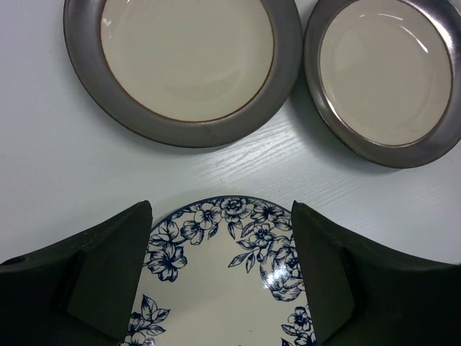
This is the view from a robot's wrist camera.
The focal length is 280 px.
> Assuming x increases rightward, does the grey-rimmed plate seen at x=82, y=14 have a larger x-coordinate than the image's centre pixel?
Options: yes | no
no
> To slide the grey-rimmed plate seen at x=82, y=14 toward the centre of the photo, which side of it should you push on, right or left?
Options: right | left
left
